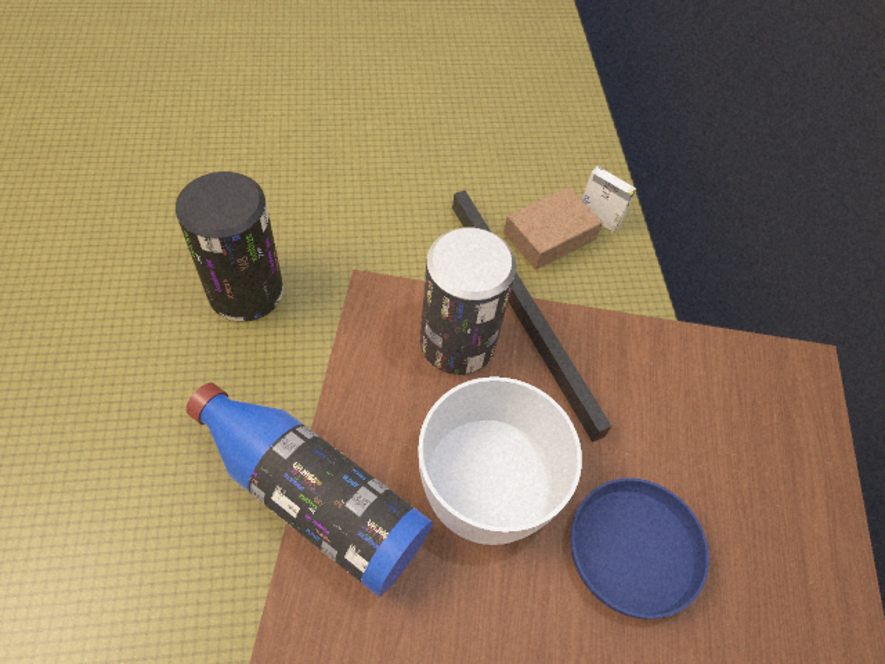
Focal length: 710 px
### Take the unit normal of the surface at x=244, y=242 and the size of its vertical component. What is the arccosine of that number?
90°

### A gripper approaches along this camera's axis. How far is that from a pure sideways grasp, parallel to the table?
58°

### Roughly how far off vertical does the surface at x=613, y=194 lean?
1°

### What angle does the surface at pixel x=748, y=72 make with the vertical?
0°

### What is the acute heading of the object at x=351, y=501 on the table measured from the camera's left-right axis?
36°

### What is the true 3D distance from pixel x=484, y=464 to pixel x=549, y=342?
12 cm

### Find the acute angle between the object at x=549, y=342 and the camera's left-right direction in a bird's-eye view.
65°

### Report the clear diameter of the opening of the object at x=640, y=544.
10 cm

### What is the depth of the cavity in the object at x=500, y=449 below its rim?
6 cm

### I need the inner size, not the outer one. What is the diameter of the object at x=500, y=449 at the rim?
11 cm

